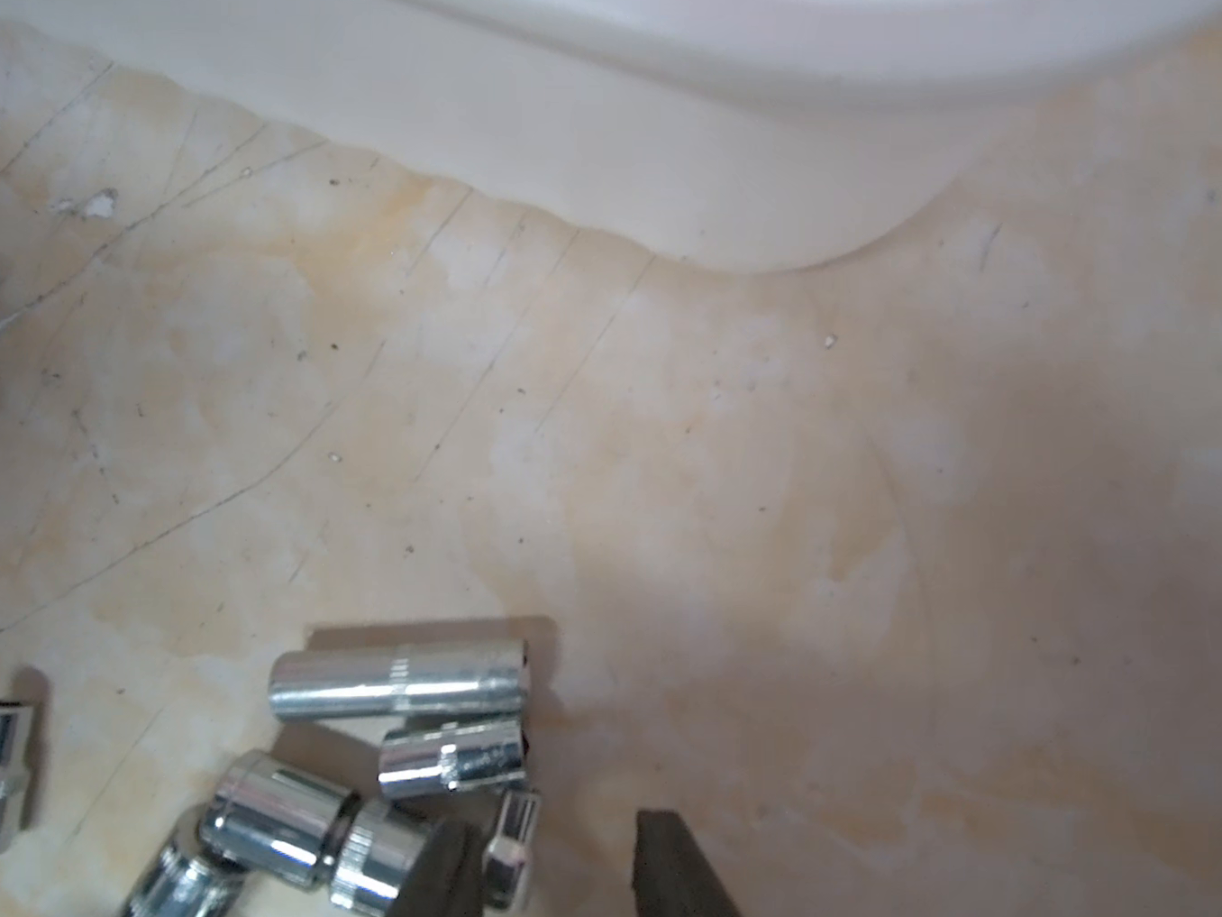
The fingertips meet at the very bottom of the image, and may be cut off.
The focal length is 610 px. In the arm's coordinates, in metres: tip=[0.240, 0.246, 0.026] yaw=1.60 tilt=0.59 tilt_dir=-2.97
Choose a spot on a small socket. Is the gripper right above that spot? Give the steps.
Small socket: pixel (508, 848)
Spot straight below the gripper: (563, 819)
Gap right in the image ~ -0.009 m
Gap up in the image ~ -0.003 m
Image right, in the arm's axes = (cos(yaw), sin(yaw)) = (cos(1.60), sin(1.60)) = (-0.029, 1.000)
Image up, in the arm's axes = (-sin(yaw), cos(yaw)) = (-1.000, -0.029)
Move = gap right * image right + gap up * image up = -0.009 * (-0.029, 1.000) + (-0.003) * (-1.000, -0.029) = (0.003, -0.009) m
Target = tip + move = (0.240, 0.246) + (0.003, -0.009) = (0.243, 0.237) m
Distance to move = sqrt(0.003**2 + (-0.009)**2) = 0.009 m
Lined up (within 0.02 m)? 0.009 < 0.02, so yes
